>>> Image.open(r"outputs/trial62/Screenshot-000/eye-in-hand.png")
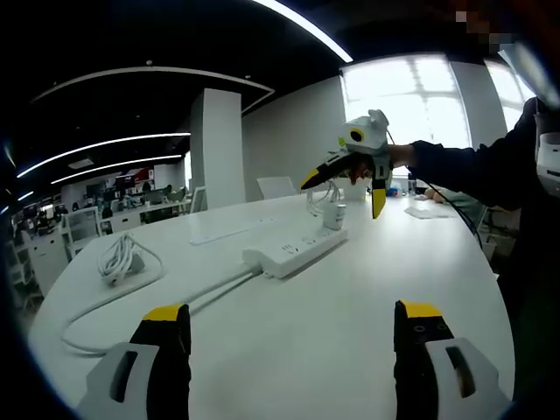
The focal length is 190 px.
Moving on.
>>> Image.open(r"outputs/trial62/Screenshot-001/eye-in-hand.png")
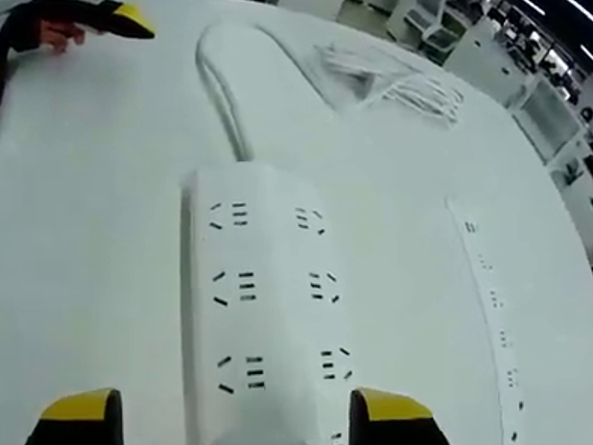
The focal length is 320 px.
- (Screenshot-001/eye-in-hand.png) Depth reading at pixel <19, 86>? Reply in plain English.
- Looks like 216 millimeters.
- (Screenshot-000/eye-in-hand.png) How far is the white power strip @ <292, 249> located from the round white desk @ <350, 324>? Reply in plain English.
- ~152 millimeters
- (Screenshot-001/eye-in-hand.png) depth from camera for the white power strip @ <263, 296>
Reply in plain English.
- Roughly 166 millimeters from the viewpoint.
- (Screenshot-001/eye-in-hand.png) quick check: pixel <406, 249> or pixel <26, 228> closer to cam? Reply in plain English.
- Pixel <26, 228> sits closer.
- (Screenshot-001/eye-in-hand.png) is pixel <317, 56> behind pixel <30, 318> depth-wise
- Yes
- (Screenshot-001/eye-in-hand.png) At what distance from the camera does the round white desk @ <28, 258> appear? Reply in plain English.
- It's about 148 millimeters away.
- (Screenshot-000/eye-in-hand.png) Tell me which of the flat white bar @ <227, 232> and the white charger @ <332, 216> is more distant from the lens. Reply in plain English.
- The flat white bar is more distant.
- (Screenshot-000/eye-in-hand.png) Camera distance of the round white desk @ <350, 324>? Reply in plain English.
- Looks like 147 millimeters.
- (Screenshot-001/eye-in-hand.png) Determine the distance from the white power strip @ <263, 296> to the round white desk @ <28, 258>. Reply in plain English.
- ~153 millimeters
